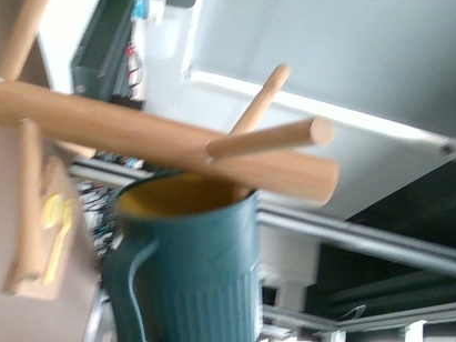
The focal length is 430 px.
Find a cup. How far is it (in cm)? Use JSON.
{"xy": [191, 275], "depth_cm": 21.0}
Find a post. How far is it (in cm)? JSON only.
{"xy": [42, 104], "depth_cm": 20.5}
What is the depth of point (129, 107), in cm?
88.1
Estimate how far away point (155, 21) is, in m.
1.191
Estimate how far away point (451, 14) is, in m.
2.527
